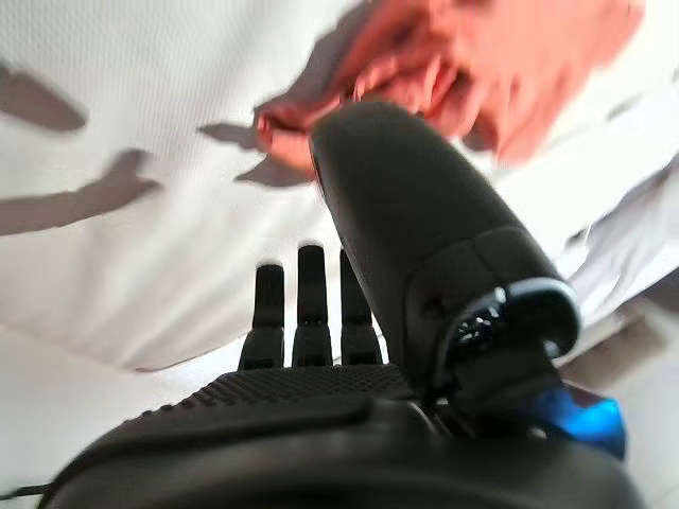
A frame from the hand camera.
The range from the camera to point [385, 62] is 23.5 cm.
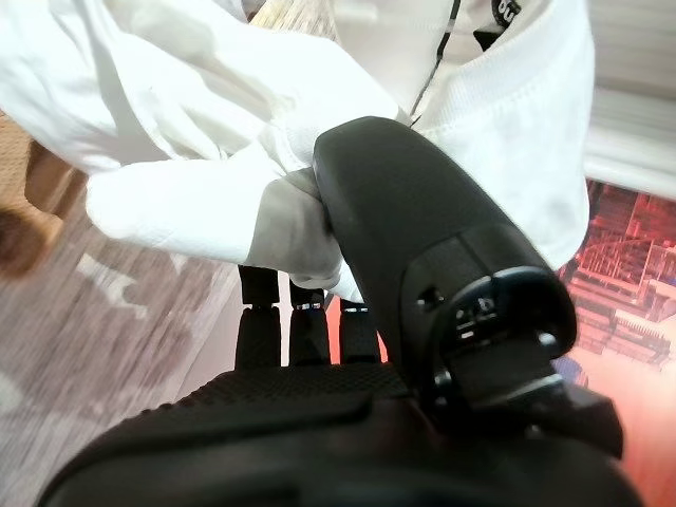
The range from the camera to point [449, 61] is 309.7 cm.
